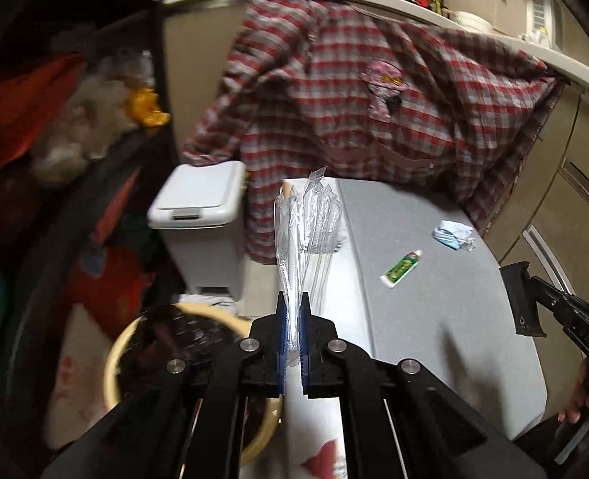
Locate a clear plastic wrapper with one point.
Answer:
(305,227)

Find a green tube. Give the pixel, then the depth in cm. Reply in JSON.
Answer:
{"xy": [400, 269], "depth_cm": 40.0}

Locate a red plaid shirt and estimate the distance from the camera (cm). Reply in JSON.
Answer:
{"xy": [371, 104], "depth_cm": 48.9}

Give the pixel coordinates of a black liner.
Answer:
(170, 343)

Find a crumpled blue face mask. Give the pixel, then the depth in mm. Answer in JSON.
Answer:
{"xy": [452, 233], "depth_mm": 448}

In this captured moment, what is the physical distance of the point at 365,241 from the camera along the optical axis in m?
0.451

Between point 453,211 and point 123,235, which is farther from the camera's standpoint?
point 453,211

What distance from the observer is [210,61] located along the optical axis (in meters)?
0.420

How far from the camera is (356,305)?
34.7cm

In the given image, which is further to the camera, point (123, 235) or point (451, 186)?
point (451, 186)

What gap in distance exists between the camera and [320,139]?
0.555 metres

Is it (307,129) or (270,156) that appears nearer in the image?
(307,129)

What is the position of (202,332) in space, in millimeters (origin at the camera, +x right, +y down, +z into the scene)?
(-127, 128, 292)

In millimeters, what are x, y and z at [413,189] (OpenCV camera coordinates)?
(339, -142, 609)

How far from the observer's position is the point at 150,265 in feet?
1.972

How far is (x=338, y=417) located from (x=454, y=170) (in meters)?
0.593

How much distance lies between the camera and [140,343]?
0.946 ft

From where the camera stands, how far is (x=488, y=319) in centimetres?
32.2

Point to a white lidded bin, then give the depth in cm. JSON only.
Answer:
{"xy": [201, 208], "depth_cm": 43.8}

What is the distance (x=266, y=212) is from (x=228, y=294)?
26.0 cm

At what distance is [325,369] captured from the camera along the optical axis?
0.071m

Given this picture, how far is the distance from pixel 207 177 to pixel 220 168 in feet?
0.156

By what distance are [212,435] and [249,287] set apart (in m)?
0.695
